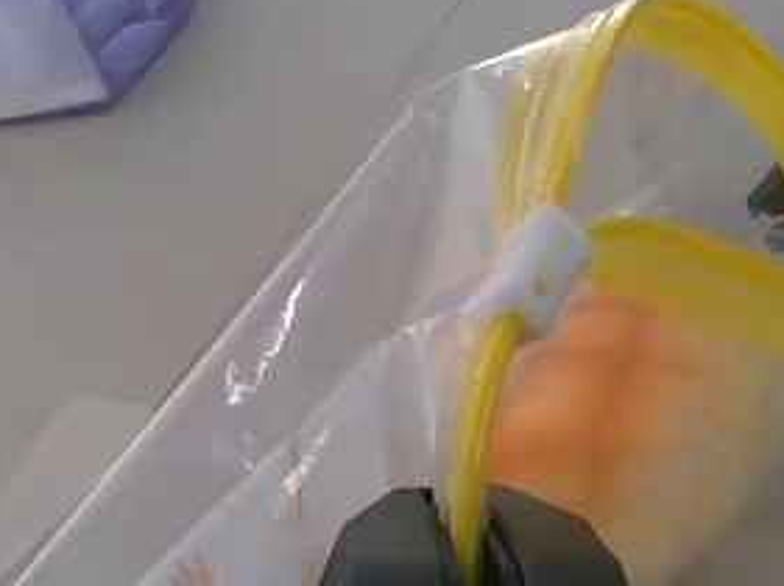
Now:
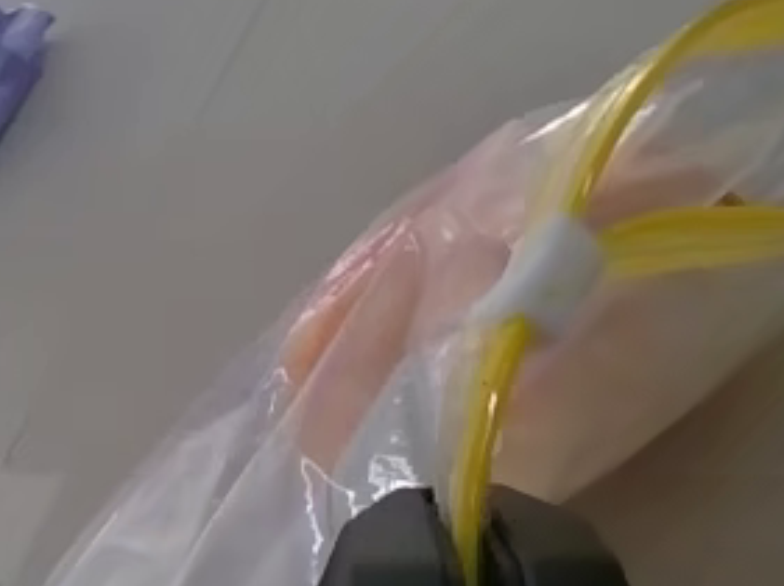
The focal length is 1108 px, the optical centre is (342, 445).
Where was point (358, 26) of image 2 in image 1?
hidden
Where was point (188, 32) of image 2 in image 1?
[363, 16]
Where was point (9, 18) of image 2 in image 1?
out of view
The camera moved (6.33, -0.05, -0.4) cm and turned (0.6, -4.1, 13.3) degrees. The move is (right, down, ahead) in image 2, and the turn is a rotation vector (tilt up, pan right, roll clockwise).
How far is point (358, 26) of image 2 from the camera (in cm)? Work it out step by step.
In image 1: hidden, so can't triangulate
Estimated depth ~ 37.5 cm
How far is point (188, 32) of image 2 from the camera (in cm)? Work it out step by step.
In image 1: (363, 16)
Lens distortion: small
Corrected for the turn = (363, 16) rotated by (-0.6, 4.1, -13.3) degrees = (344, 26)
Shift in x = 344 - 188 = 156 px
Pixels from centre = 344 - 342 = 2 px
Depth = (focal length * move right - pixels from centre * move ahead) / shift = (1108 * 6.33 - 2 * (-0.4)) / 156 = (7013.64 - (-0.8)) / 156 = 7014.44 / 156 = 45.0 cm
